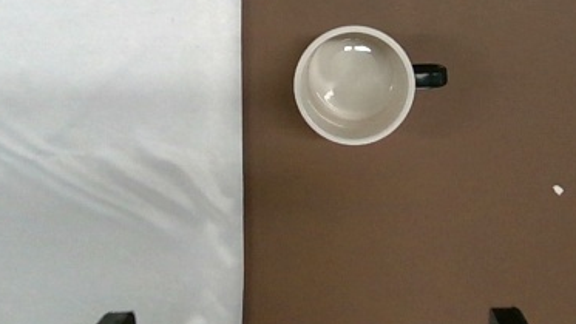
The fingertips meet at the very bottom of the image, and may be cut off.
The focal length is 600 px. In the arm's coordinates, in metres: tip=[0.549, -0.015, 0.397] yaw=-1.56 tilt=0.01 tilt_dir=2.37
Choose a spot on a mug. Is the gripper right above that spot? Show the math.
Mug: pixel (354, 84)
Spot straight below the gripper: (342, 112)
Offset right in the image ≈ 0.011 m
Offset up in the image ≈ 0.026 m
Image right, in the arm's axes = (cos(yaw), sin(yaw)) = (cos(-1.56), sin(-1.56)) = (0.011, -1.000)
Image up, in the arm's axes = (-sin(yaw), cos(yaw)) = (1.000, 0.011)
Move = offset right × image right + offset up × image up = 0.011 × (0.011, -1.000) + 0.026 × (1.000, 0.011) = (0.026, -0.011) m
New position = tip + move = (0.549, -0.015) + (0.026, -0.011) = (0.575, -0.026) m
Distance to move = √(0.026² + (-0.011)²) = 0.028 m
Lined up (within 0.02 m)? 0.028 ≥ 0.02, so no
